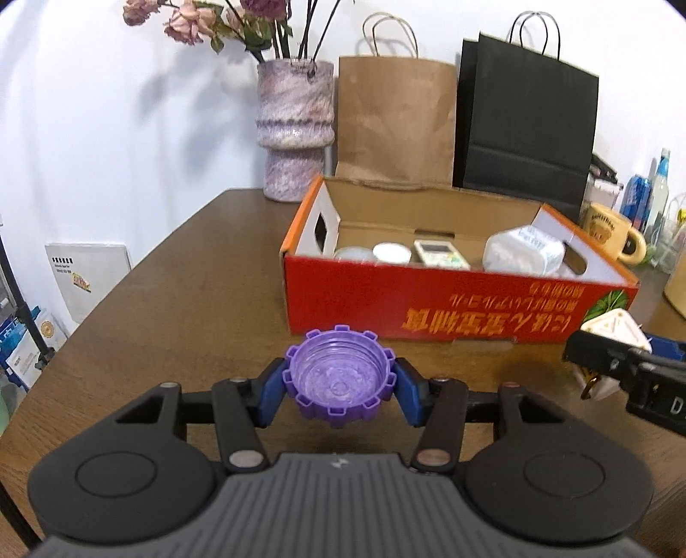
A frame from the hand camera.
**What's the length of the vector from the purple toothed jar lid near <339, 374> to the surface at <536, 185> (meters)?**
The distance is about 0.514 meters.

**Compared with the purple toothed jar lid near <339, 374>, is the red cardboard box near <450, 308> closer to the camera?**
no

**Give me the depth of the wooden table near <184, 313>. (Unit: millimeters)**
Somewhere near 264 millimeters.

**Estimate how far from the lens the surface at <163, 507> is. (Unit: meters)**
It's roughly 0.039 meters from the lens.

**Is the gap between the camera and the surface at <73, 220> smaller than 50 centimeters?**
no

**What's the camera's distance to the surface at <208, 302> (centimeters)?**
The surface at <208, 302> sits about 28.0 centimeters away.

